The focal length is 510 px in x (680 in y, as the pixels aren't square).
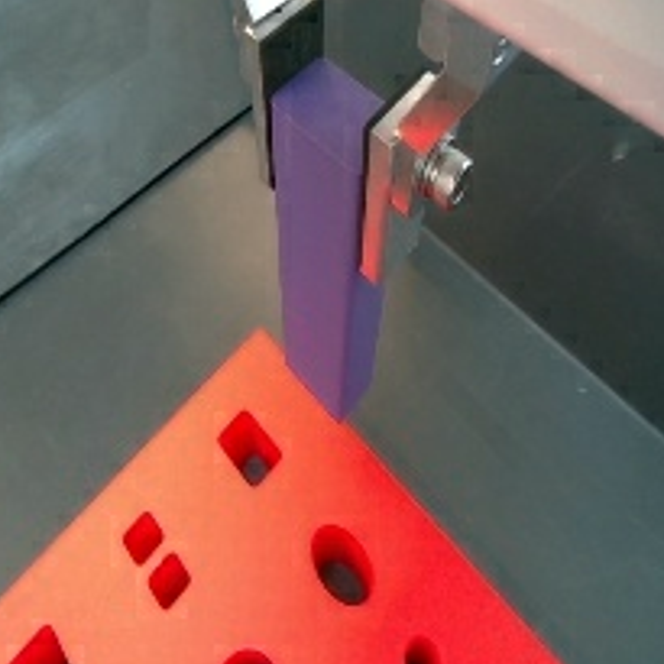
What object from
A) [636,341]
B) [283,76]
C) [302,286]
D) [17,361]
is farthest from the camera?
[17,361]

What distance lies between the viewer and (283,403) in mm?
315

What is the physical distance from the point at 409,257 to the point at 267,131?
0.303 m

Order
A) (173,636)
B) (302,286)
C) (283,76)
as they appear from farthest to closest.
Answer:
(173,636)
(302,286)
(283,76)

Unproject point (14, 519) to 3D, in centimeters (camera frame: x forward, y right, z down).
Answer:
(33.1, -21.4, 9.5)

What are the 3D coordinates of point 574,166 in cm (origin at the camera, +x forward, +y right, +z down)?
(33.8, 16.1, -8.2)

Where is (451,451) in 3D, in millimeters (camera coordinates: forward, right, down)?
(355, 82, 62)

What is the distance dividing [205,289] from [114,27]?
20.9cm

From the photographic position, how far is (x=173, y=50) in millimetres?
472

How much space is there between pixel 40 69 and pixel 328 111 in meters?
0.401

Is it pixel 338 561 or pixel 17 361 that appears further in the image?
pixel 17 361

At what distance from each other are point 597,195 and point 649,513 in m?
0.158

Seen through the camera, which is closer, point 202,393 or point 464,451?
point 202,393

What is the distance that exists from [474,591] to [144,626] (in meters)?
0.171

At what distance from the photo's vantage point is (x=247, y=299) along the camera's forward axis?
41.0 centimetres

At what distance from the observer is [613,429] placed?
1.192ft

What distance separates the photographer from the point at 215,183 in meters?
0.469

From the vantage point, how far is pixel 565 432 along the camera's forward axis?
362 mm

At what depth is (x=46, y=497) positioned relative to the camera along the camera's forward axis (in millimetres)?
338

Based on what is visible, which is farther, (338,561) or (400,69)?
(400,69)

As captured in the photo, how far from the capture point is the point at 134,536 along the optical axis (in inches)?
11.22

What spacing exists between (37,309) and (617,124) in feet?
1.433

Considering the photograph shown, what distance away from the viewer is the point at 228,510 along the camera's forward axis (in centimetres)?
28.5
